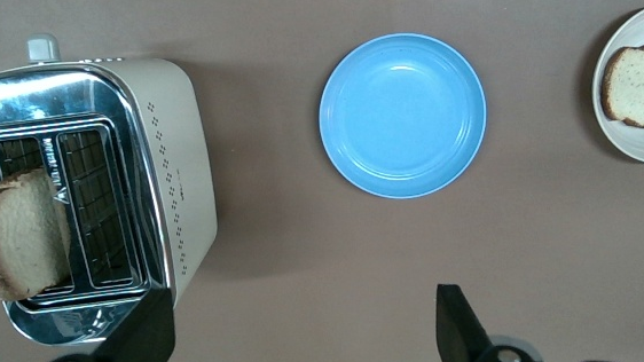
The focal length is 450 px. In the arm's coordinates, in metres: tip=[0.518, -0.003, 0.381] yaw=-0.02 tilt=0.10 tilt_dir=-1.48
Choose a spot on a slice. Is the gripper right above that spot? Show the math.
Slice: pixel (15, 221)
Spot straight below the gripper: (323, 119)
Offset right in the picture ≈ -0.243 m
Offset up in the picture ≈ -0.043 m
Picture right, in the arm's axes = (cos(yaw), sin(yaw)) = (cos(-0.02), sin(-0.02)) = (1.000, -0.020)
Picture up, in the arm's axes = (-sin(yaw), cos(yaw)) = (0.020, 1.000)
Move = offset right * picture right + offset up * picture up = -0.243 * (1.000, -0.020) + (-0.043) * (0.020, 1.000) = (-0.244, -0.038) m
Goal = tip + move = (0.518, -0.003) + (-0.244, -0.038) = (0.274, -0.041) m
Distance to move = sqrt((-0.244)^2 + (-0.038)^2) = 0.247 m
Lined up (within 0.02 m)? 0.247 >= 0.02, so no
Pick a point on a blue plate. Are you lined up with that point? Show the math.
Blue plate: pixel (402, 109)
Spot straight below the gripper: (323, 119)
Offset right in the picture ≈ 0.096 m
Offset up in the picture ≈ 0.008 m
Picture right, in the arm's axes = (cos(yaw), sin(yaw)) = (cos(-0.02), sin(-0.02)) = (1.000, -0.020)
Picture up, in the arm's axes = (-sin(yaw), cos(yaw)) = (0.020, 1.000)
Move = offset right * picture right + offset up * picture up = 0.096 * (1.000, -0.020) + 0.008 * (0.020, 1.000) = (0.096, 0.006) m
Goal = tip + move = (0.518, -0.003) + (0.096, 0.006) = (0.614, 0.003) m
Distance to move = sqrt(0.096^2 + 0.006^2) = 0.096 m
Lined up (within 0.02 m)? 0.096 >= 0.02, so no
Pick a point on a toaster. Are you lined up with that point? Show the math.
Toaster: pixel (111, 126)
Spot straight below the gripper: (323, 119)
Offset right in the picture ≈ -0.171 m
Offset up in the picture ≈ 0.028 m
Picture right, in the arm's axes = (cos(yaw), sin(yaw)) = (cos(-0.02), sin(-0.02)) = (1.000, -0.020)
Picture up, in the arm's axes = (-sin(yaw), cos(yaw)) = (0.020, 1.000)
Move = offset right * picture right + offset up * picture up = -0.171 * (1.000, -0.020) + 0.028 * (0.020, 1.000) = (-0.170, 0.031) m
Goal = tip + move = (0.518, -0.003) + (-0.170, 0.031) = (0.348, 0.028) m
Distance to move = sqrt((-0.170)^2 + 0.031^2) = 0.173 m
Lined up (within 0.02 m)? 0.173 >= 0.02, so no
